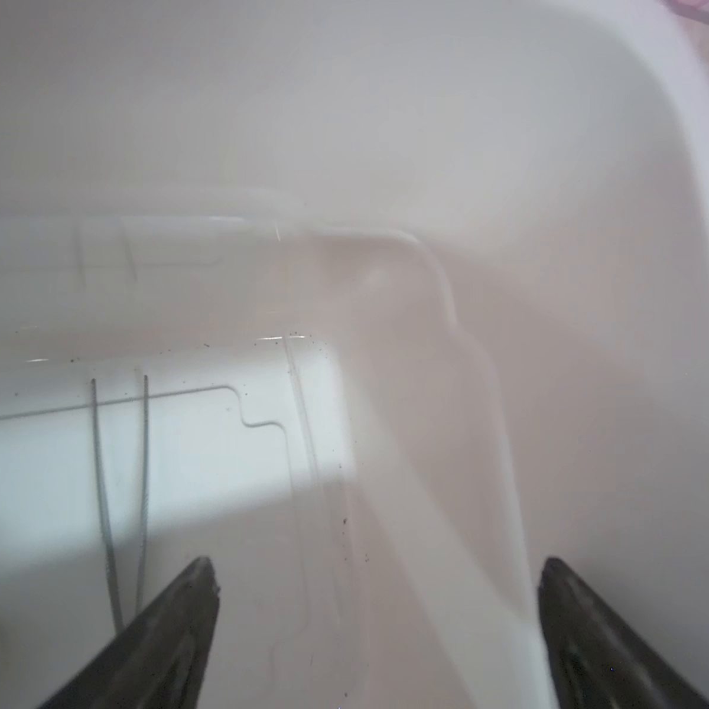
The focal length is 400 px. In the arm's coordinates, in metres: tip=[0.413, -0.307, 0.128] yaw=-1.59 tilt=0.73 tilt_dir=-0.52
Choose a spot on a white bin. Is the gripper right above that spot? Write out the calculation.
White bin: at (489, 424)
Going straight down, the gripper lands at: (280, 500)
Offset right in the picture ≈ 0.039 m
Offset up in the picture ≈ 0.034 m
Picture right, in the arm's axes = (cos(yaw), sin(yaw)) = (cos(-1.59), sin(-1.59)) = (-0.019, -1.000)
Picture up, in the arm's axes = (-sin(yaw), cos(yaw)) = (1.000, -0.019)
Move = offset right × picture right + offset up × picture up = 0.039 × (-0.019, -1.000) + 0.034 × (1.000, -0.019) = (0.033, -0.040) m
New position = tip + move = (0.413, -0.307) + (0.033, -0.040) = (0.446, -0.347) m
Length of the move = √(0.033² + (-0.040)²) = 0.052 m
Lined up (within 0.02 m)? 0.052 ≥ 0.02, so no
